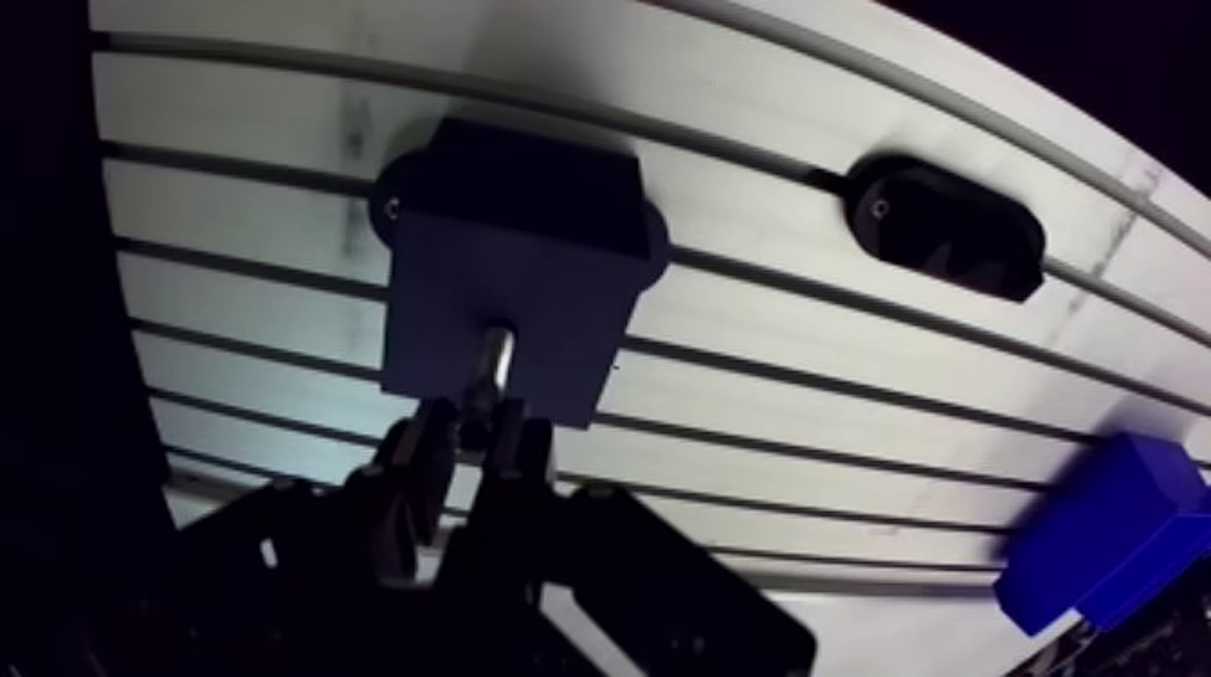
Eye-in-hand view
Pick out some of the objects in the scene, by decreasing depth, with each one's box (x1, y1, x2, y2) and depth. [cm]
- blue box: [995, 434, 1211, 636], 33.5 cm
- black oval plastic part: [843, 155, 1045, 302], 24.9 cm
- blue box: [369, 119, 670, 429], 19.3 cm

